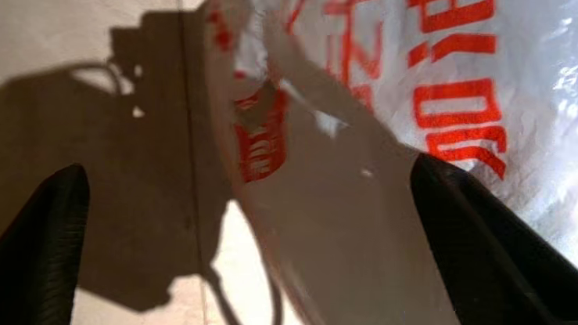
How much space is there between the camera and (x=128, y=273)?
39.8 centimetres

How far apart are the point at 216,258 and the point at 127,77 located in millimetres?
156

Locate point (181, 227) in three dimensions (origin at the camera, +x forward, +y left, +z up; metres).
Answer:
(0.397, 0.085, -0.051)

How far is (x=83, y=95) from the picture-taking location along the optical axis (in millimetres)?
380

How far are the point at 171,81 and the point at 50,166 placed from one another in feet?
0.385

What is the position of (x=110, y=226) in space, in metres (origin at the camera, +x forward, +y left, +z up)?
(0.392, 0.143, -0.051)

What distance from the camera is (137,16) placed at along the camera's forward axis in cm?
37.7

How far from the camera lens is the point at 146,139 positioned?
38.6 centimetres

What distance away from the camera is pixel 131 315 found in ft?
1.323

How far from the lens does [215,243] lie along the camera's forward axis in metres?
0.401

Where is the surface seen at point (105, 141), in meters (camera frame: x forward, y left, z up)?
(0.384, 0.143, 0.017)

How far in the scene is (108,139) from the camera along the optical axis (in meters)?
0.384

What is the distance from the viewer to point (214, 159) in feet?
1.289

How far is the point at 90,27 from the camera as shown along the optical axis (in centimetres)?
37.5

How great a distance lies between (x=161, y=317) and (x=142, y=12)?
0.241 meters
